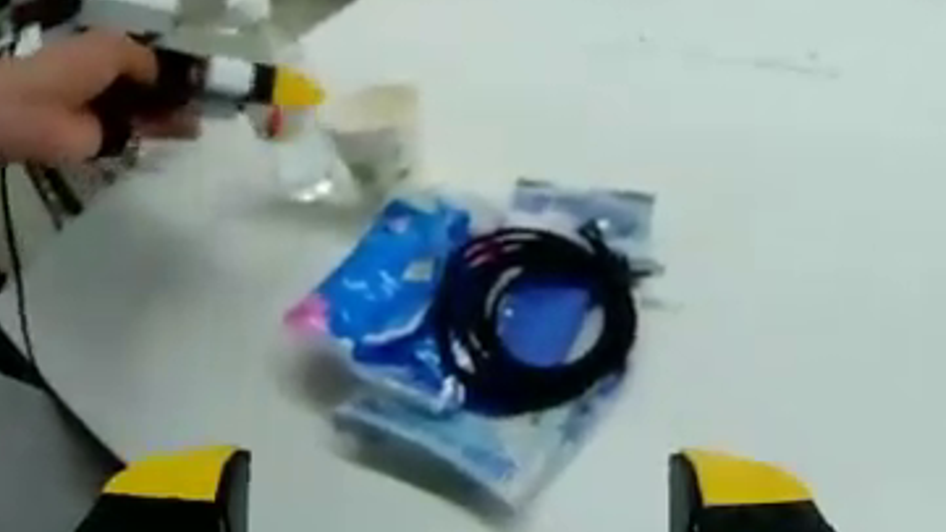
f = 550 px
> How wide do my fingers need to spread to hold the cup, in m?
0.06 meters
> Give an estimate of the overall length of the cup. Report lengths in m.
0.08 meters
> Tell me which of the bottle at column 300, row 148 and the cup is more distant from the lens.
the bottle
